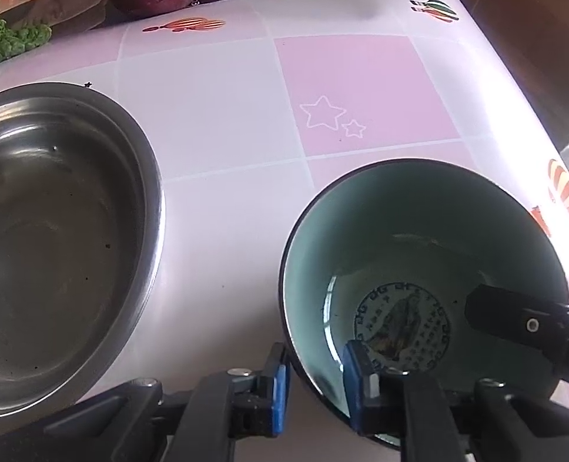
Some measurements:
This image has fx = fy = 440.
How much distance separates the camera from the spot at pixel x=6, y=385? approximately 16.8 cm
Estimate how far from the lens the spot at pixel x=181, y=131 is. approximately 24.6 cm
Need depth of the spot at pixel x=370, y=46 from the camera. approximately 29.1 cm
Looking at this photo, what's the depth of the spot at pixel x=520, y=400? approximately 8.1 cm
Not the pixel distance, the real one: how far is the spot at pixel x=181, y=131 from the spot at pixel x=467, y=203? approximately 16.2 cm
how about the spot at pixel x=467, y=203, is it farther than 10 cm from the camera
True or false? true
